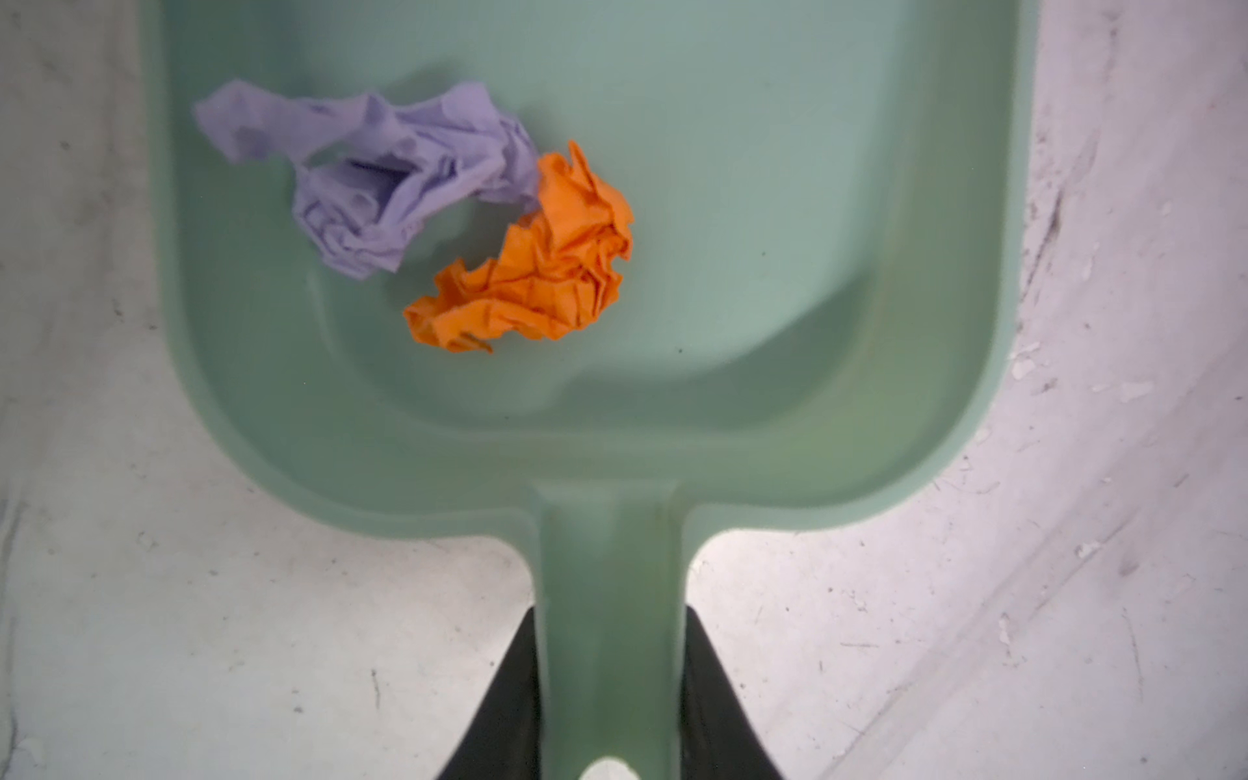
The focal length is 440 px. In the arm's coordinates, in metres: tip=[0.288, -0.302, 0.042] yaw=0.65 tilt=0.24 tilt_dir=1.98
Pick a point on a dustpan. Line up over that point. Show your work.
Dustpan: pixel (742, 271)
Where the gripper would land: (609, 638)
Gap right in the image ≈ 0.032 m
Gap up in the image ≈ 0.071 m
Image right, in the arm's axes = (cos(yaw), sin(yaw)) = (cos(0.65), sin(0.65)) = (0.796, 0.605)
Image up, in the arm's axes = (-sin(yaw), cos(yaw)) = (-0.605, 0.796)
Move = gap right · image right + gap up · image up = 0.032 · (0.796, 0.605) + 0.071 · (-0.605, 0.796) = (-0.017, 0.076) m
Target = tip + move = (0.288, -0.302) + (-0.017, 0.076) = (0.271, -0.226) m
Distance to move = √((-0.017)² + 0.076²) = 0.078 m
Lined up before the move (within 0.02 m)? 0.078 ≥ 0.02, so no
